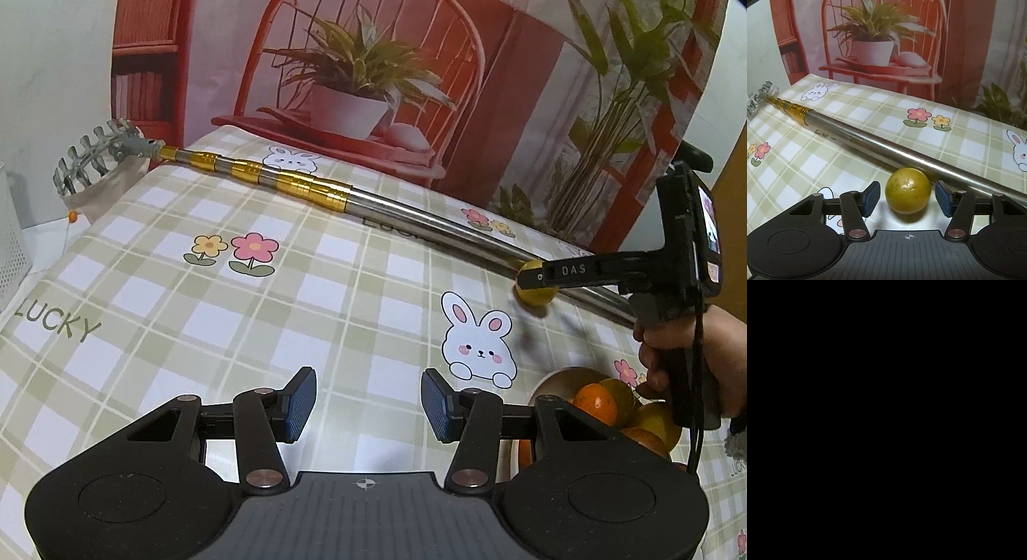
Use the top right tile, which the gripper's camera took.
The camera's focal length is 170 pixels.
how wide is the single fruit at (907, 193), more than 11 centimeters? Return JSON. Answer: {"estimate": false}
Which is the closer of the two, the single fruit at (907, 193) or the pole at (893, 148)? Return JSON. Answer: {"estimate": "single fruit"}
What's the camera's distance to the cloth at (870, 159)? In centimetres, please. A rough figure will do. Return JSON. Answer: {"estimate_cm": 23}
